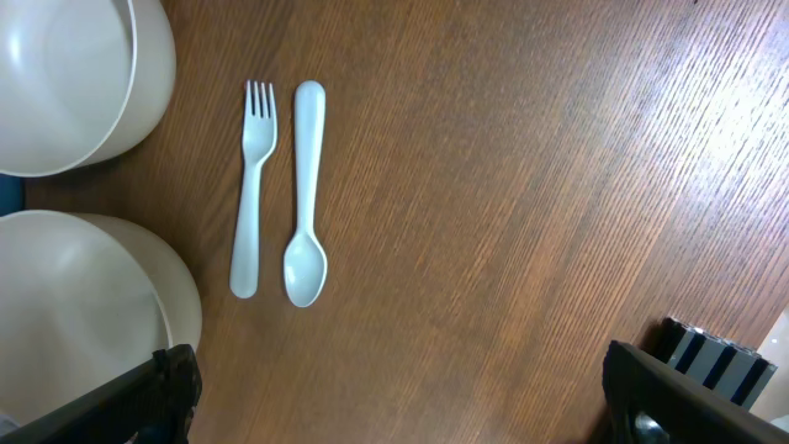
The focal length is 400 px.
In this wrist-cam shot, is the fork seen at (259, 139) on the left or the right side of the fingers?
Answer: left
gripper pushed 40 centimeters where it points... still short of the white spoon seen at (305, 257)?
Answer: no
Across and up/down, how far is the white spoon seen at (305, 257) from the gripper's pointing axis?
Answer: 6.4 centimeters to the left; 7.6 centimeters down
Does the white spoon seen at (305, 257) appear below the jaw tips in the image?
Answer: no
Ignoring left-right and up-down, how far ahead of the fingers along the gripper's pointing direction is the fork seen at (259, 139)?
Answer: 21.3 centimeters
